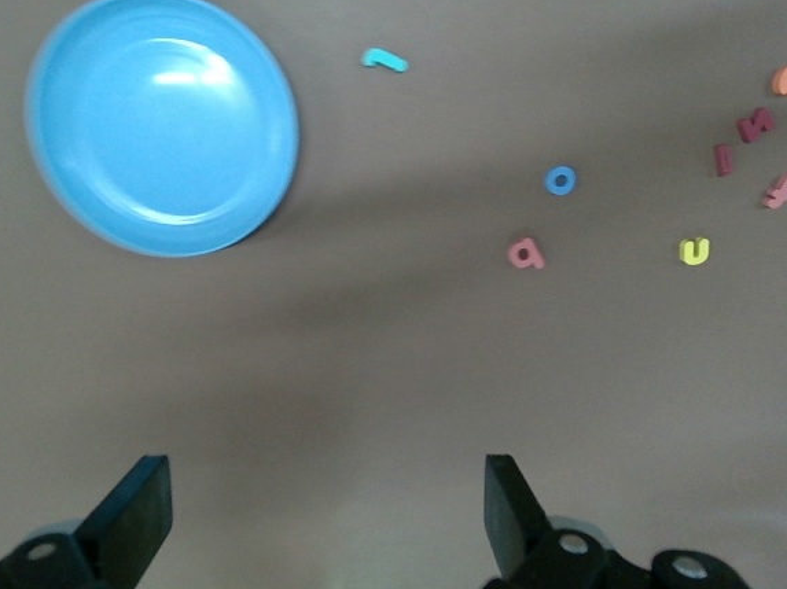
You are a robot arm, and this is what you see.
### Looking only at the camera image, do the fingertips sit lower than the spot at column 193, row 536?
No.

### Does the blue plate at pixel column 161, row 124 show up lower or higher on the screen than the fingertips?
Higher.

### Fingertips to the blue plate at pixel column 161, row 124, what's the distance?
341 mm.

